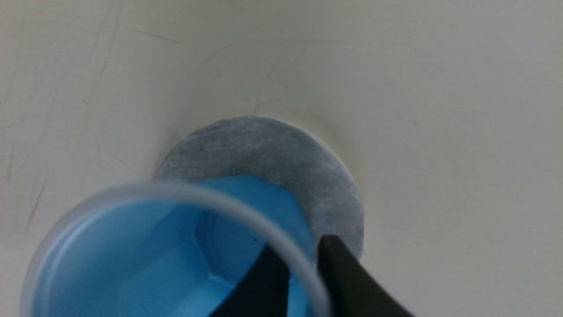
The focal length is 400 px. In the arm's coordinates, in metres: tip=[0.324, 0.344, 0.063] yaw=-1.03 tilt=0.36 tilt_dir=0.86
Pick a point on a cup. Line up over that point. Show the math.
Cup: pixel (150, 255)
Spot straight below the gripper: (303, 255)
Error right in the image ~ -0.059 m
Error up in the image ~ -0.005 m
Image right, in the arm's axes = (cos(yaw), sin(yaw)) = (cos(-1.03), sin(-1.03)) = (0.515, -0.857)
Image up, in the arm's axes = (-sin(yaw), cos(yaw)) = (0.857, 0.515)
Move = error right * image right + error up * image up = -0.059 * (0.515, -0.857) + (-0.005) * (0.857, 0.515) = (-0.035, 0.048) m
Target = tip + move = (0.324, 0.344) + (-0.035, 0.048) = (0.289, 0.392) m
Distance to move = sqrt((-0.035)**2 + 0.048**2) = 0.059 m
Lined up to begin with (within 0.02 m)? 0.059 >= 0.02, so no
